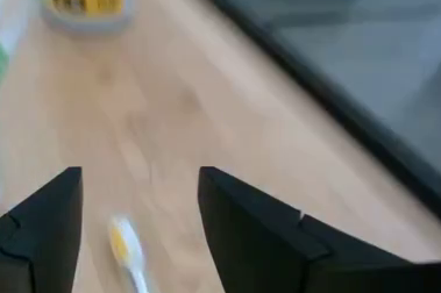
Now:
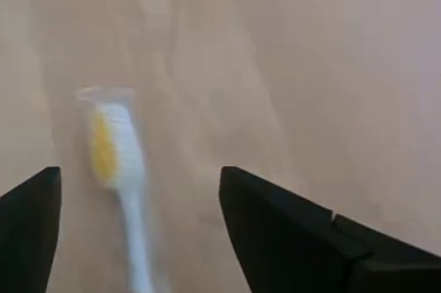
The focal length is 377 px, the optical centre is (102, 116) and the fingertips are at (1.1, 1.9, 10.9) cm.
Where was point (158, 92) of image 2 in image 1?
[147, 210]
